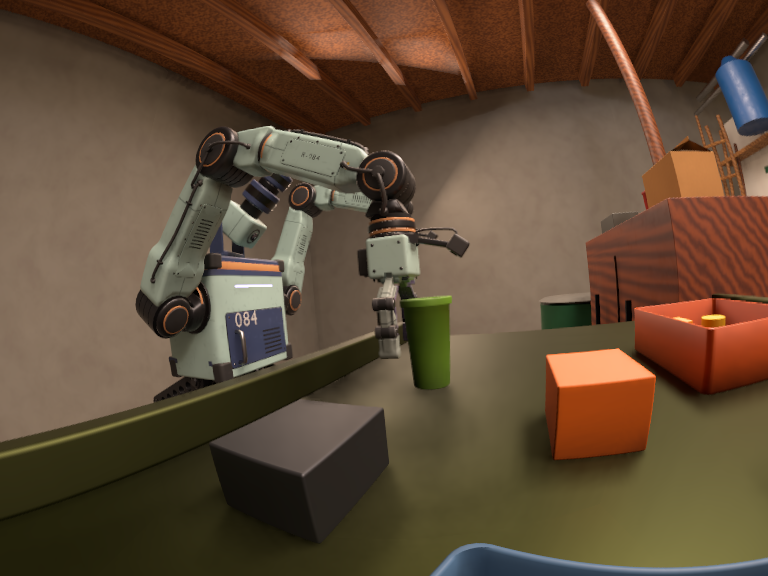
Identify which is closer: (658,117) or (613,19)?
(613,19)

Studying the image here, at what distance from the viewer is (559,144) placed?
3.024 m

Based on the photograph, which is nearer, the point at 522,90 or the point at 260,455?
the point at 260,455

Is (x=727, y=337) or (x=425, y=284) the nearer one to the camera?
(x=727, y=337)

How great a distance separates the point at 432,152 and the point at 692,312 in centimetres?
368.5

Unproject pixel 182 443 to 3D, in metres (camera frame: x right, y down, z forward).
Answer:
(-0.183, 0.141, 0.226)

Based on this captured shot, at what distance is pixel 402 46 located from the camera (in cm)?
250.9

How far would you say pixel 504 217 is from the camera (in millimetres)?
3334

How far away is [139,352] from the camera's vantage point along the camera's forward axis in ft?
6.517

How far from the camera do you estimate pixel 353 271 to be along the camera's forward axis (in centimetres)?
409.1

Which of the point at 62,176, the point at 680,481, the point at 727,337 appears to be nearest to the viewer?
the point at 680,481

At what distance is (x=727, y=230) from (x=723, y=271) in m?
0.110

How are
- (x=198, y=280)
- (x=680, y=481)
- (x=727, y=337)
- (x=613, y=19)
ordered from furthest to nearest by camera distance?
(x=613, y=19)
(x=198, y=280)
(x=727, y=337)
(x=680, y=481)

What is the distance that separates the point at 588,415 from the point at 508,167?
3665mm

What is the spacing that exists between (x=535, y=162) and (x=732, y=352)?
11.825 feet

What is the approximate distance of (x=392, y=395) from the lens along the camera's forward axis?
394 mm

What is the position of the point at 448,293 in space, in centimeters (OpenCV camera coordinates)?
(74.0, 6.3, 361.6)

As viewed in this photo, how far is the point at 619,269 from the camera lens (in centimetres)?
100.2

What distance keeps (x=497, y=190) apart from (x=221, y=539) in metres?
3.721

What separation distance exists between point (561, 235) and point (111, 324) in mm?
4282

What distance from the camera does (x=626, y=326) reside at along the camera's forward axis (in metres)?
0.594

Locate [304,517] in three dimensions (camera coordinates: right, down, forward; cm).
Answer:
(-4.1, 12.0, 13.3)

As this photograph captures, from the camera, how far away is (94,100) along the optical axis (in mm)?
1494
